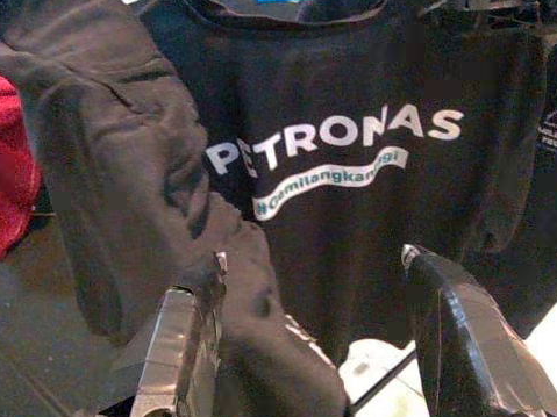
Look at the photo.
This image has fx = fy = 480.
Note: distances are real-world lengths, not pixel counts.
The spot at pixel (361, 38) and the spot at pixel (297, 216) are 6.9 inches apart.
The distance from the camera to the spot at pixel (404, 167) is 17.3 inches.
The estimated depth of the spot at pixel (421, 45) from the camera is 14.0 inches.
